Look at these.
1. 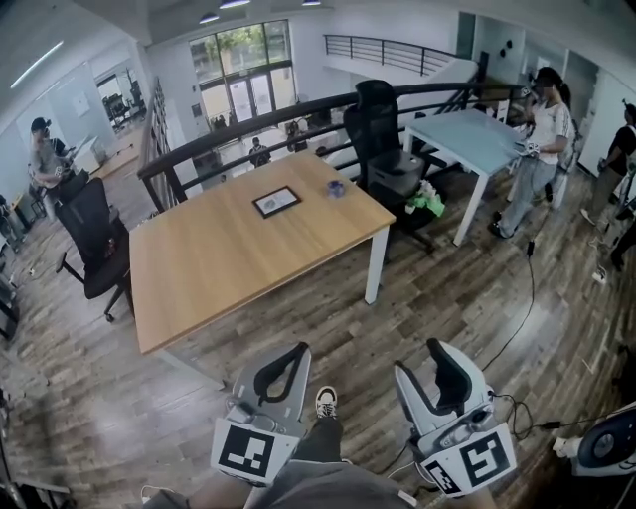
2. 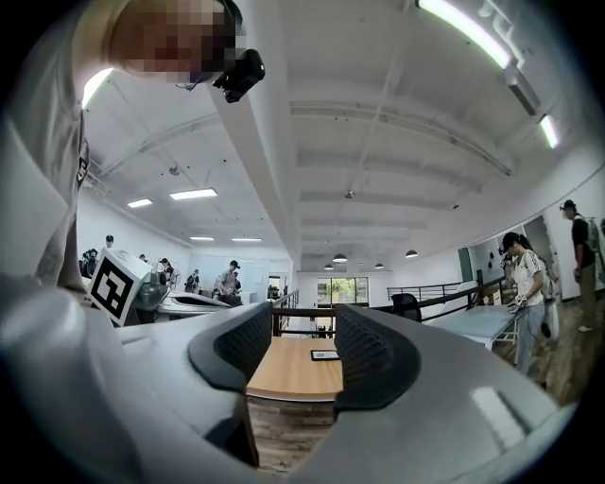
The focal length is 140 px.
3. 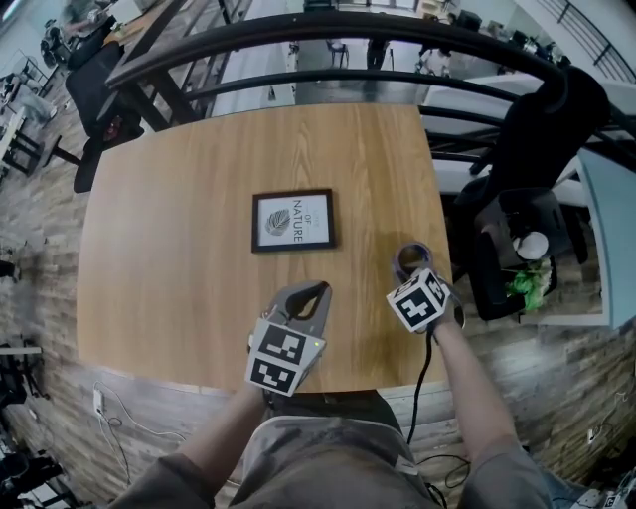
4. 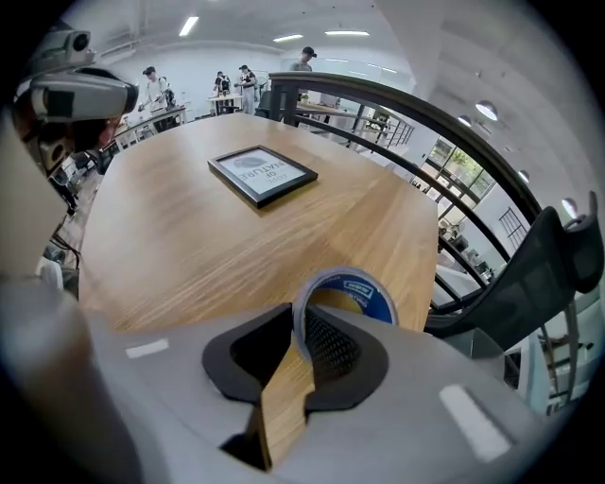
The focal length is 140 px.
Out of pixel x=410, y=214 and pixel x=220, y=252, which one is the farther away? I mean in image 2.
pixel x=220, y=252
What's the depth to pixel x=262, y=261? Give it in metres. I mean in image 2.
roughly 6.35 m
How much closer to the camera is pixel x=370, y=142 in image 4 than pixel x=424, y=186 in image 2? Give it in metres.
2.64 m
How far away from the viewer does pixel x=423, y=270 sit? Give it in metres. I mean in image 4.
roughly 0.20 m
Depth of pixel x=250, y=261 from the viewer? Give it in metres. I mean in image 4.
roughly 0.17 m
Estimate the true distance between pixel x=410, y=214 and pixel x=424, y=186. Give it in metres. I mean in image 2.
roughly 1.65 m
